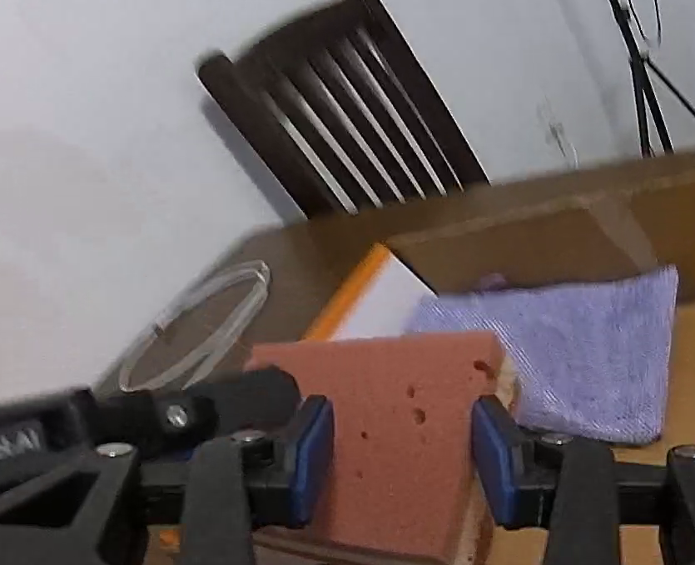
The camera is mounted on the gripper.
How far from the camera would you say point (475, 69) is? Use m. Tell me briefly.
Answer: Its depth is about 1.26 meters.
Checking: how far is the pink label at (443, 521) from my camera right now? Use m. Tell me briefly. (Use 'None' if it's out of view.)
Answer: None
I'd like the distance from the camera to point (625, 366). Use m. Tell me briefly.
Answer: About 0.27 meters.
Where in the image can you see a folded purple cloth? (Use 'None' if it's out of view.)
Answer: (575, 346)
